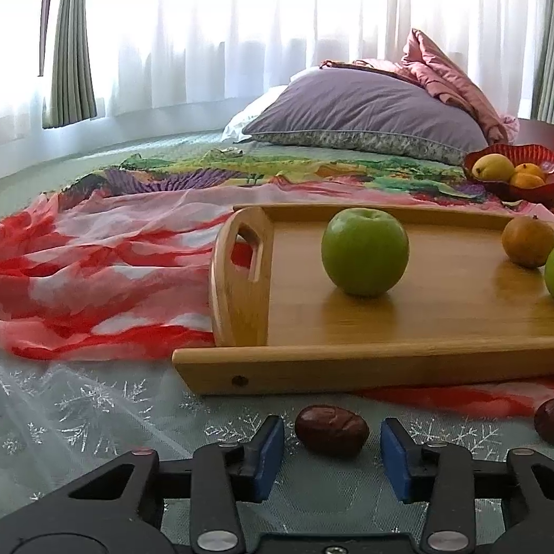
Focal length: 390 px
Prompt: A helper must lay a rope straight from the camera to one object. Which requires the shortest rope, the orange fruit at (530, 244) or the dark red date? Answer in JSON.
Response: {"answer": "the dark red date"}

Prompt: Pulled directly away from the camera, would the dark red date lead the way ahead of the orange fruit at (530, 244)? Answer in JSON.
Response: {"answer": "no"}

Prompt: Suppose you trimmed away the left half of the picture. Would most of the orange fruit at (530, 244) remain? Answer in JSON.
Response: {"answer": "yes"}

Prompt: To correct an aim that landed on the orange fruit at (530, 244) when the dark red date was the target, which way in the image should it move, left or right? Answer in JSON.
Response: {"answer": "left"}

